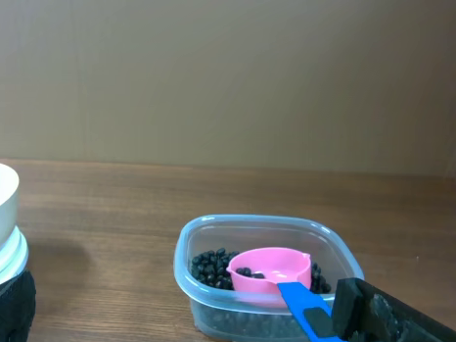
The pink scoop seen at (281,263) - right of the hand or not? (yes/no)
Yes.
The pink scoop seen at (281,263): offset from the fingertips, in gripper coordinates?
3.6 in to the right, 5.6 in down, 7.2 in forward.
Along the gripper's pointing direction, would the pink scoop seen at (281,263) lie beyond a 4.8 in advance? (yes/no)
Yes.
